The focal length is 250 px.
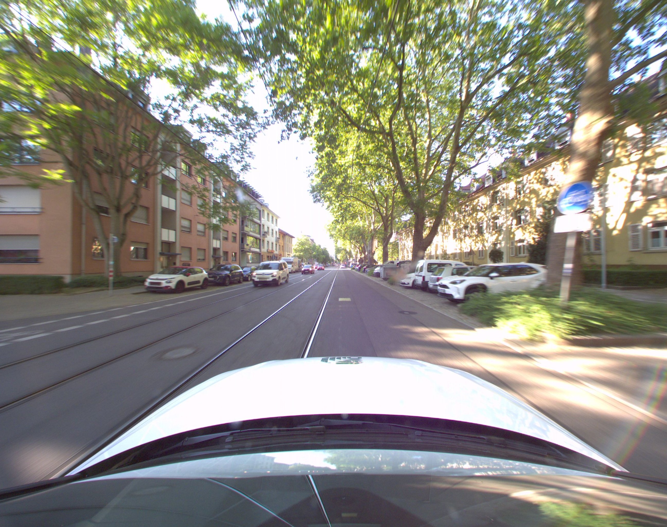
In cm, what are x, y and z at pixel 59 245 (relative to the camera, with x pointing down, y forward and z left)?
(-94, 1461, 1629)

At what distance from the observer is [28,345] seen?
4744mm

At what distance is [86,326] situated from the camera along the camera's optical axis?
6313 mm

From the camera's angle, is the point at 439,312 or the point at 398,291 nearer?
the point at 439,312

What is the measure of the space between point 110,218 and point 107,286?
6.02 m

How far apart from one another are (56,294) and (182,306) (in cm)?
824

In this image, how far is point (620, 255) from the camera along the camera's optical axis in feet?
51.6

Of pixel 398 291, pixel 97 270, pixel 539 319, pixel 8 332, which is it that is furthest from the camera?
pixel 97 270

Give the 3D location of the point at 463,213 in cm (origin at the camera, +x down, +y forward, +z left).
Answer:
(-671, 3534, -1778)

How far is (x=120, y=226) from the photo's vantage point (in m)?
14.9

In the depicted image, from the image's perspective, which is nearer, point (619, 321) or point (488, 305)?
point (619, 321)

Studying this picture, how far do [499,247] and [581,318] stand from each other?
26283 mm

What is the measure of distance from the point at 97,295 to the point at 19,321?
5529 millimetres

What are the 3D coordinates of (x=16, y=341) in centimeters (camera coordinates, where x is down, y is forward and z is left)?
(159, 508, 656)

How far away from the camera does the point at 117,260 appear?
48.3 ft

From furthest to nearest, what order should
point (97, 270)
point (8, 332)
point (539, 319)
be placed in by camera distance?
point (97, 270)
point (8, 332)
point (539, 319)

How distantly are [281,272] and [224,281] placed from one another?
4.35 m

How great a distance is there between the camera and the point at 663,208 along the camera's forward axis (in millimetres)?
13568

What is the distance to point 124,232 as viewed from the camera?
1561 centimetres

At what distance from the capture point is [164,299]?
11.7 meters

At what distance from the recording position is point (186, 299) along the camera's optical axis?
11353mm

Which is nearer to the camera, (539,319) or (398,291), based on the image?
(539,319)

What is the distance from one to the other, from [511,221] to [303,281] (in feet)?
71.8
